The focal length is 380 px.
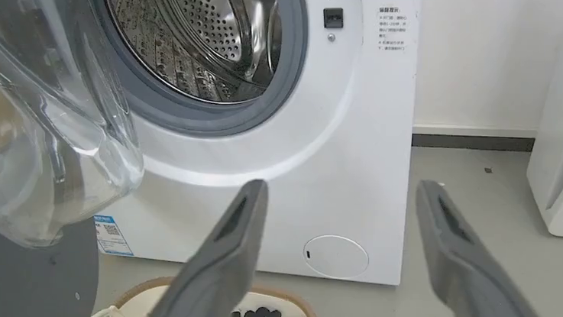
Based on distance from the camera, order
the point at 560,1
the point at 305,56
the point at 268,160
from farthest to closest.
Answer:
1. the point at 560,1
2. the point at 268,160
3. the point at 305,56

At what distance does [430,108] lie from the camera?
0.957 m

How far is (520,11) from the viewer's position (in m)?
0.765

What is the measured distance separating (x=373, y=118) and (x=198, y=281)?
1.360 feet

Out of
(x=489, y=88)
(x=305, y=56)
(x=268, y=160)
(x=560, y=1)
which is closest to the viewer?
(x=305, y=56)

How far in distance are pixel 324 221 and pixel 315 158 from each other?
12.3 cm

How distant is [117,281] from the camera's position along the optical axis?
31.14 inches

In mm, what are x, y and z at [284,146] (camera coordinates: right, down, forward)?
(6, -18, 553)

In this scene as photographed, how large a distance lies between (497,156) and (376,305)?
579mm

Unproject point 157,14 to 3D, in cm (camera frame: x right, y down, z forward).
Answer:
(-25.5, -30.3, 83.5)

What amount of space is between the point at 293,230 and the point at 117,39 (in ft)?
1.319

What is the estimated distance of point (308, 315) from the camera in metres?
0.486

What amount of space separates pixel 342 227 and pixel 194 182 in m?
0.248

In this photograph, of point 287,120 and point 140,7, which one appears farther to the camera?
point 140,7

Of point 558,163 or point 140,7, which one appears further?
point 140,7

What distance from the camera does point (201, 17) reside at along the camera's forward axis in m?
0.879

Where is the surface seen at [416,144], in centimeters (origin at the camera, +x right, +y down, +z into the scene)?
(38.5, -4.1, 103.1)

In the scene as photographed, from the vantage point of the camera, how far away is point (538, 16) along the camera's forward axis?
0.759 meters

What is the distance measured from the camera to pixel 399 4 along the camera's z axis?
15.13 inches

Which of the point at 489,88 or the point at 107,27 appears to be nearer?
the point at 107,27

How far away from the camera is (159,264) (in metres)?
0.805

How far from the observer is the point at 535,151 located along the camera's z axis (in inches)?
30.14

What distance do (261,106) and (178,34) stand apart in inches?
17.43
